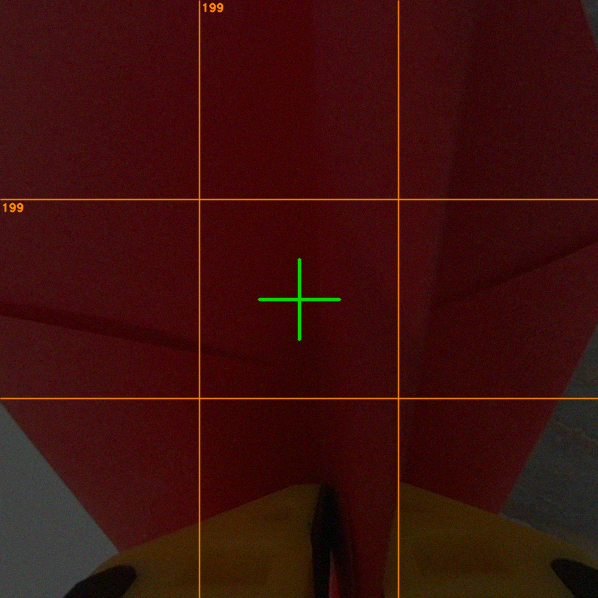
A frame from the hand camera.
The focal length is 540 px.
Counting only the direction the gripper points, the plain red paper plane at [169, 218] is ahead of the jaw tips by 0.6 cm.
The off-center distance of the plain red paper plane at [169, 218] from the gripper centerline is 2.5 cm to the left.
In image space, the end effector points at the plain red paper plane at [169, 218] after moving up.
